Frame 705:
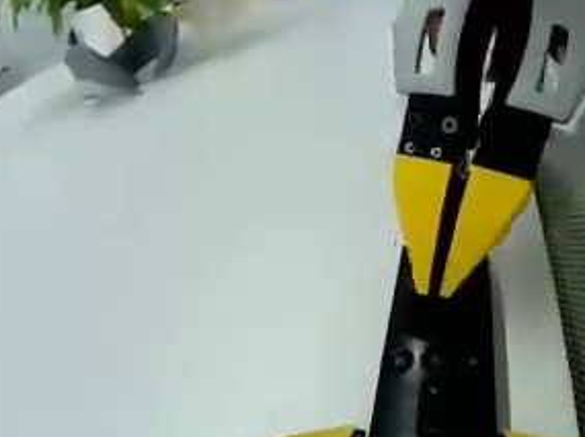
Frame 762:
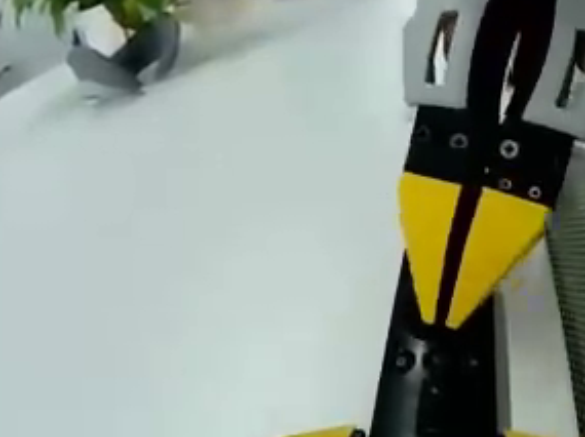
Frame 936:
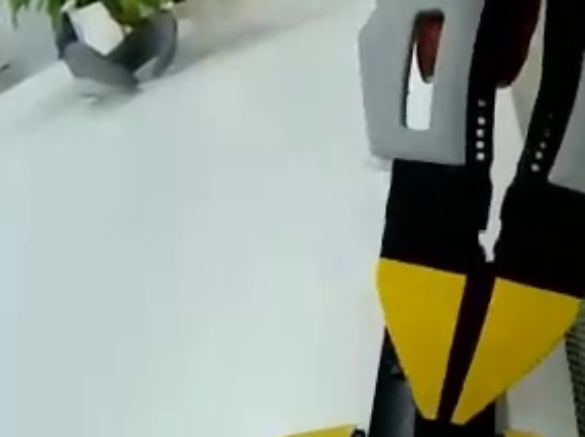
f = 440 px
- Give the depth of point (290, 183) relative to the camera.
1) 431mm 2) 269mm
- 2)
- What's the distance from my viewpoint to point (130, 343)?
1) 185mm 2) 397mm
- 1)
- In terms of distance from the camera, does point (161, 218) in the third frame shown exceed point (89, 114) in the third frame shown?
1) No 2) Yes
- 1)
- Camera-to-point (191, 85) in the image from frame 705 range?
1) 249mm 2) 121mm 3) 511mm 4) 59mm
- 3)
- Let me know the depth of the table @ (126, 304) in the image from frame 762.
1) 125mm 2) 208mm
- 2)
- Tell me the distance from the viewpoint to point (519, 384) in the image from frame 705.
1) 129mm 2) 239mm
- 1)
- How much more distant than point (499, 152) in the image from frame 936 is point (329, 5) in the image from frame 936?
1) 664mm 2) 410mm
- 1)
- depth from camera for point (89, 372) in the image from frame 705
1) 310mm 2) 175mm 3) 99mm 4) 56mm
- 2)
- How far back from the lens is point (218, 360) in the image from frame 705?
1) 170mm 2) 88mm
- 1)
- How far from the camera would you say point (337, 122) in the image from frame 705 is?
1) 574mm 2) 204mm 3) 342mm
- 3)
